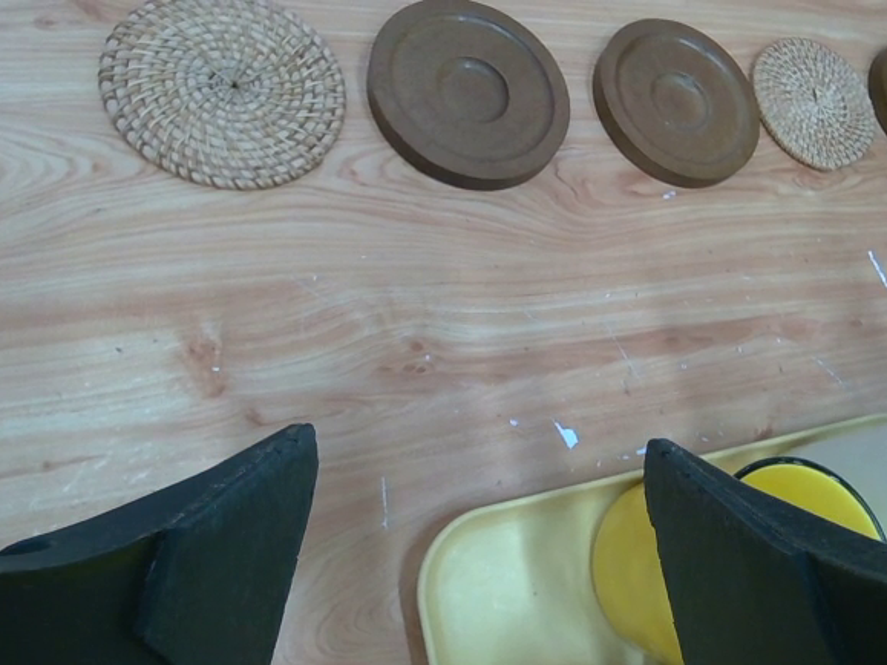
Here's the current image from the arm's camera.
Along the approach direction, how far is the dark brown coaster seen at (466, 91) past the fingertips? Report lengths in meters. Something like 0.233m.
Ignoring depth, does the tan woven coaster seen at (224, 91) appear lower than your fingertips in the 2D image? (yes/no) No.
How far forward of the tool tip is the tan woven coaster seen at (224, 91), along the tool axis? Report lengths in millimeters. 196mm along the approach axis.
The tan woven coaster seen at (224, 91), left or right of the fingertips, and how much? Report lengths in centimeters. 12.4cm to the left or so.
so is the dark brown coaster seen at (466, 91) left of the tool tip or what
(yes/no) yes
